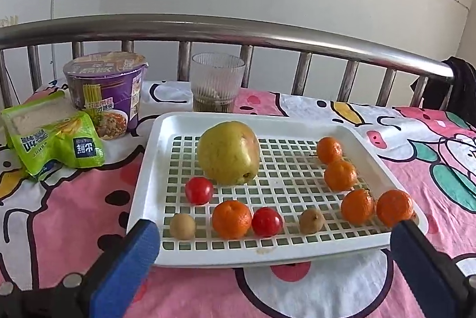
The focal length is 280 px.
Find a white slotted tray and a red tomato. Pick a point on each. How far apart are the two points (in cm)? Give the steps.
White slotted tray: at (289, 183), depth ~ 34.3 cm
Red tomato: at (267, 224), depth ~ 25.0 cm
Difference in the image plane ~ 3.5 cm
Depth difference = 34.3 - 25.0 = 9.3 cm
Straight-line distance = sqrt(difference in the image plane**2 + depth difference**2) = sqrt(3.5**2 + 9.3**2) = 9.9 cm
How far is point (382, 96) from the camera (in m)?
0.755
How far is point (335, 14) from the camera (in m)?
1.574
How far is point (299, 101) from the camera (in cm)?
60.3
